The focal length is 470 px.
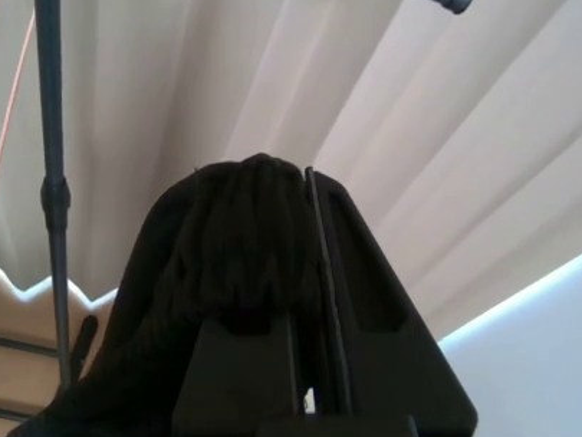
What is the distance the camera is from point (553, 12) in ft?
1.99

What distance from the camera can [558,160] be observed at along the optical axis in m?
0.83

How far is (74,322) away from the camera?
1264 millimetres

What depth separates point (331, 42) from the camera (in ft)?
2.19

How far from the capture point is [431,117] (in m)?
0.76

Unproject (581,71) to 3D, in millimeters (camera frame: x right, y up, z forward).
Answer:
(413, 210, 678)

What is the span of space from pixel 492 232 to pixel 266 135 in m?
0.54

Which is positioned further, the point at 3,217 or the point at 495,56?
the point at 3,217

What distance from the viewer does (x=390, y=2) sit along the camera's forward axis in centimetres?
60.7

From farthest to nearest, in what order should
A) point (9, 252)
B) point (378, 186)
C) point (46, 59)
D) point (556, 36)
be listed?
point (9, 252)
point (378, 186)
point (556, 36)
point (46, 59)

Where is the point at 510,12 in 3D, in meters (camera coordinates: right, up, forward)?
(0.282, 0.265, 0.606)

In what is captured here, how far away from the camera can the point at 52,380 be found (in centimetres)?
115.9

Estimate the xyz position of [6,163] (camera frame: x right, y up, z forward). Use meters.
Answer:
(-0.573, 0.111, 0.893)

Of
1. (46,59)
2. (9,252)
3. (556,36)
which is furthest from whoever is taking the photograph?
(9,252)

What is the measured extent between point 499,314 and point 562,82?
0.73m

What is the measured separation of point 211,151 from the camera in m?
0.86

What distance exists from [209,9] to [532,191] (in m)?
0.67

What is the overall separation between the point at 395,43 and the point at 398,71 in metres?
0.05

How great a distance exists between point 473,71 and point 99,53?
1.816 ft

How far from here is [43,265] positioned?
4.043 feet

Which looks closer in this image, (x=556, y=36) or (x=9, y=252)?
(x=556, y=36)

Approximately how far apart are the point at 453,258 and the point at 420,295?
19.4 centimetres

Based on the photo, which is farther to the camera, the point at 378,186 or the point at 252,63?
the point at 378,186
